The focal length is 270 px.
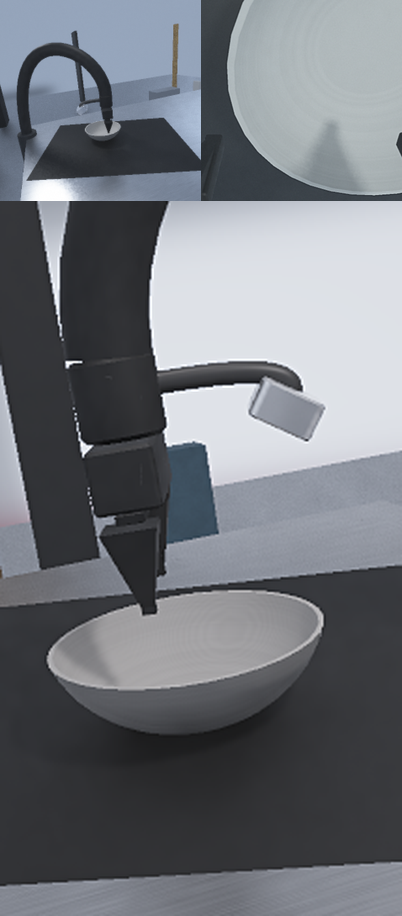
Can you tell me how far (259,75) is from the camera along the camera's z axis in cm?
14.0

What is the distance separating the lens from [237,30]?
0.106m

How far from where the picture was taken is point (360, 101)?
0.183 meters

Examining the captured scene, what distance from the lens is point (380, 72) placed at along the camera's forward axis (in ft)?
0.562

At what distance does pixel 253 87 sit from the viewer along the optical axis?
0.138 meters

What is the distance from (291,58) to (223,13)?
0.046m

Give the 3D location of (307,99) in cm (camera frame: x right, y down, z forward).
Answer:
(0.4, -0.1, 17.2)

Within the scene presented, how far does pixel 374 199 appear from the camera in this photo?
254mm

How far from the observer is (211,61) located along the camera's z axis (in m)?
0.163

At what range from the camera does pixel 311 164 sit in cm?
16.8

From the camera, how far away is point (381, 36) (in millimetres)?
157

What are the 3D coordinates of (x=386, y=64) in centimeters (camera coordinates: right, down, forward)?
(5.2, -2.2, 16.8)

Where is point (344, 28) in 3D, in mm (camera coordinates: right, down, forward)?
(24, -41, 153)
